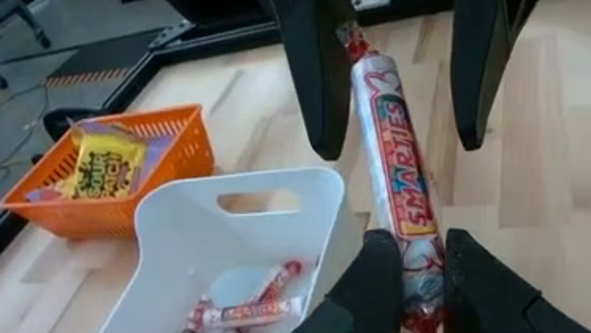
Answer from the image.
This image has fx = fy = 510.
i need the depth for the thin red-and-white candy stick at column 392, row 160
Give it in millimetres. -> 115 millimetres
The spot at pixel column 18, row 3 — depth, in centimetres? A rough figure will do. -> 413 centimetres
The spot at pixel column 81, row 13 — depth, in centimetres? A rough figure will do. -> 451 centimetres
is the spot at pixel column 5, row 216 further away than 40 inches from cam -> no
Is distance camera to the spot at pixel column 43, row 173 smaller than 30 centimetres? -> no
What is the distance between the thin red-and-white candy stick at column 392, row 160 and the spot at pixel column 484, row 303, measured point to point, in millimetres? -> 49 millimetres
